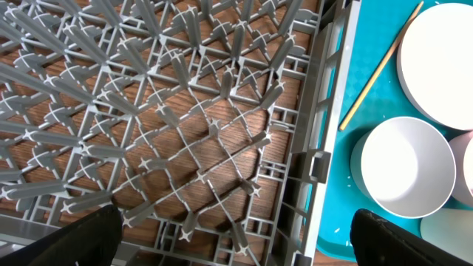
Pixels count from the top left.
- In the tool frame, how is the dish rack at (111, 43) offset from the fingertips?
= 6.2 inches left / 1.6 inches up / 9.7 inches forward
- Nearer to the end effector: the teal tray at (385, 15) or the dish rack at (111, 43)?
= dish rack
